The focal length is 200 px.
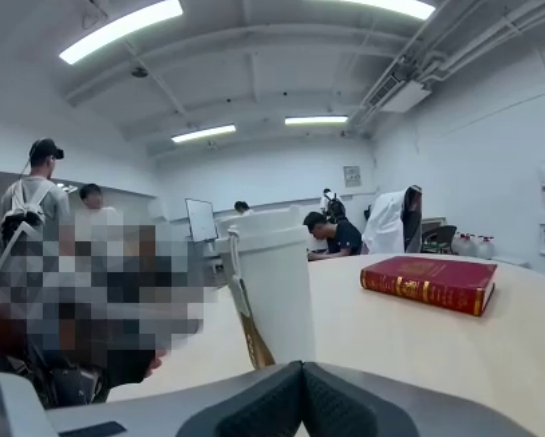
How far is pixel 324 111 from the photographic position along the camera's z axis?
448.0cm

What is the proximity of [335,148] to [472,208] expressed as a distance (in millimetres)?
3746

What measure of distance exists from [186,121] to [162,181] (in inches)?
71.27

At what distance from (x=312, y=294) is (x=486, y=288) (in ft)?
1.251

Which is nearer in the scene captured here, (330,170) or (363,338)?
(363,338)

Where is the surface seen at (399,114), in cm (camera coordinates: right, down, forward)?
(264.9, -239.3, 381.8)

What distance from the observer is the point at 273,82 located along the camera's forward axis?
141.96 inches

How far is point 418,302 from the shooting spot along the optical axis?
12.43 inches

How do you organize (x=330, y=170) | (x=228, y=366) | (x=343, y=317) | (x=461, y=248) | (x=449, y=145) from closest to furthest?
(x=228, y=366)
(x=343, y=317)
(x=461, y=248)
(x=449, y=145)
(x=330, y=170)

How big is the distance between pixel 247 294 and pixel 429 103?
446.2 cm

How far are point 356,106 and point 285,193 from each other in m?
2.685

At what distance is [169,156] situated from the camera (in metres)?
5.404

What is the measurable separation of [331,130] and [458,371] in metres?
5.729

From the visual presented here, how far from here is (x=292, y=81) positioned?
11.760 feet

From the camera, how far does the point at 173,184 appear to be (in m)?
5.384

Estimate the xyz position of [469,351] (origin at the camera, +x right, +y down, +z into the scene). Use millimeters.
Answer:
(250, 159, 148)

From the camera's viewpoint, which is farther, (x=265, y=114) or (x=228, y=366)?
(x=265, y=114)

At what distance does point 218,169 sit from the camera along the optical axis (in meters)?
5.361

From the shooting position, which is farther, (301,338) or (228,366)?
(228,366)

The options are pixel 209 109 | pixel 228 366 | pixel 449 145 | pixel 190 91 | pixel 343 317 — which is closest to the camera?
pixel 228 366

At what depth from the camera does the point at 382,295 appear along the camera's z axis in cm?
38.6

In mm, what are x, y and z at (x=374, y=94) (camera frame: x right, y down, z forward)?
(1776, -2382, 3321)

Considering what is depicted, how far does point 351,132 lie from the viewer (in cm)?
523.1
